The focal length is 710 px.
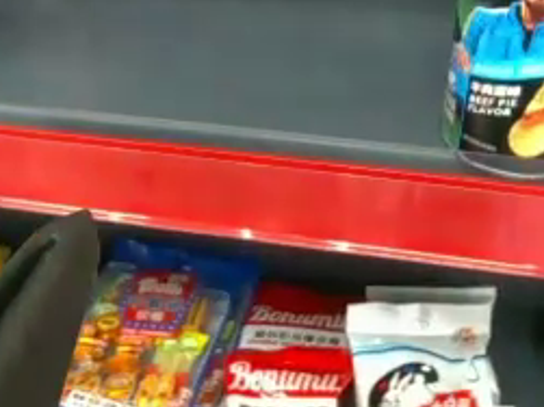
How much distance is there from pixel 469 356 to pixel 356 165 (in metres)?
0.427

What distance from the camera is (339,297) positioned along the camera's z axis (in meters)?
0.798

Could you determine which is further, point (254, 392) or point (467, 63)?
point (254, 392)

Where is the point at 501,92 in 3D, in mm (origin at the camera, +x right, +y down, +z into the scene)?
(89, -43, 274)

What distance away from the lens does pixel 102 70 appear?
38.6cm

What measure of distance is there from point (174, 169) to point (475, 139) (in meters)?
0.135

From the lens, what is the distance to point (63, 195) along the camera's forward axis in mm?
353

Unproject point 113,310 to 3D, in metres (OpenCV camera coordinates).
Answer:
(-0.169, 0.116, 0.768)

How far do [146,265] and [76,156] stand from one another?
0.483m

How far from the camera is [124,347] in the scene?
73.5cm

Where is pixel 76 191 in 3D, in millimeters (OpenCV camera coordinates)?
(-93, -5, 350)

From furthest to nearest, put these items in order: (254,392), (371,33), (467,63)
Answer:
(254,392), (371,33), (467,63)

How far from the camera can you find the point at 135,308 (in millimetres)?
766

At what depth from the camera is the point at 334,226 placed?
322 millimetres

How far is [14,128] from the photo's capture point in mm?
349

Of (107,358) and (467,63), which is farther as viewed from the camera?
(107,358)

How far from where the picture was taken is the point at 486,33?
0.874 ft

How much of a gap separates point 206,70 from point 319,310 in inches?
17.57

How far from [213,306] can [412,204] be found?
1.606ft

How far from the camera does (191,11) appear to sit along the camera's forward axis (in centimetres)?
43.9

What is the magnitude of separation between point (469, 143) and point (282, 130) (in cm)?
8.6

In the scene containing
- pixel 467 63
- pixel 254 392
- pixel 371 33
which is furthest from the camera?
pixel 254 392
